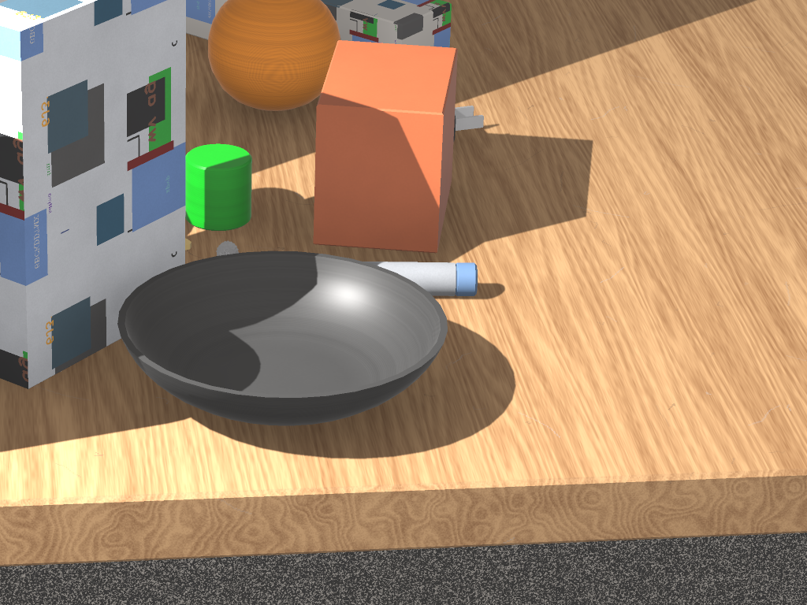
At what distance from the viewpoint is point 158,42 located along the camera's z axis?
1217 millimetres

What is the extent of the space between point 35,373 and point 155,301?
6.1cm

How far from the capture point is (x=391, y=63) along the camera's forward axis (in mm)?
1367

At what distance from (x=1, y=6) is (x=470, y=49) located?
0.463 meters

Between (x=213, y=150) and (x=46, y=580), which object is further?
(x=46, y=580)

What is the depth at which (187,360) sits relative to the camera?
122.6cm

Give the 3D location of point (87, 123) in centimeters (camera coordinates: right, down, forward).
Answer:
(-12.9, -7.3, 119.2)

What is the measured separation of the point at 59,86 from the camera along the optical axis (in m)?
1.171

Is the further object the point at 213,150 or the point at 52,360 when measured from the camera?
the point at 213,150

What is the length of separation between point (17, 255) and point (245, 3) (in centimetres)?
31.8

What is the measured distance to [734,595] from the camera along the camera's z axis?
2.312m

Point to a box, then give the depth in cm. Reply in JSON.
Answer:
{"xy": [384, 146], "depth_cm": 132.4}

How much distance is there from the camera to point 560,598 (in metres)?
2.290

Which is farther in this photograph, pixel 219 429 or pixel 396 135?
pixel 396 135

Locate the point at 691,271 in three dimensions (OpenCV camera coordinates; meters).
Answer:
(0.132, -0.014, 1.337)

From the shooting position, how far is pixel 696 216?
4.571 ft

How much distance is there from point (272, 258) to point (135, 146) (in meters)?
0.083

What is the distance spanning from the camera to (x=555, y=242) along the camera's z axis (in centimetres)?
136.1
